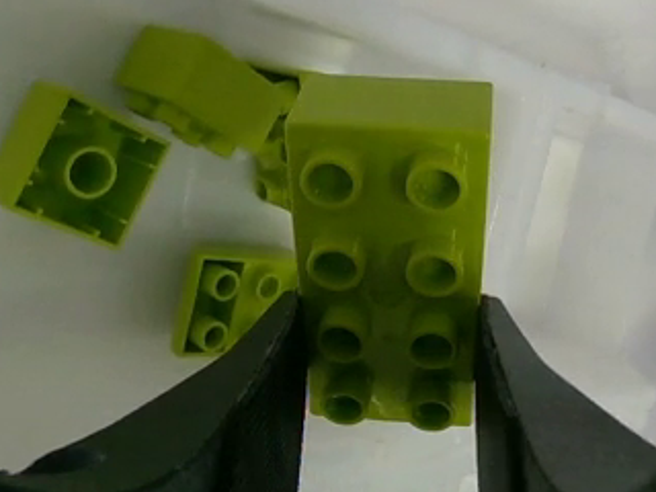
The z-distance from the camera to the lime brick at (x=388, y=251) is 12.8 cm.
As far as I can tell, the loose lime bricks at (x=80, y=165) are 20.5 cm from the camera.
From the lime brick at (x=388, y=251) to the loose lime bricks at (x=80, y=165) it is 10.7 cm.
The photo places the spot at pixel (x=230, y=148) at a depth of 22.2 cm.
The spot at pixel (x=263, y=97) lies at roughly 22.1 cm from the camera.
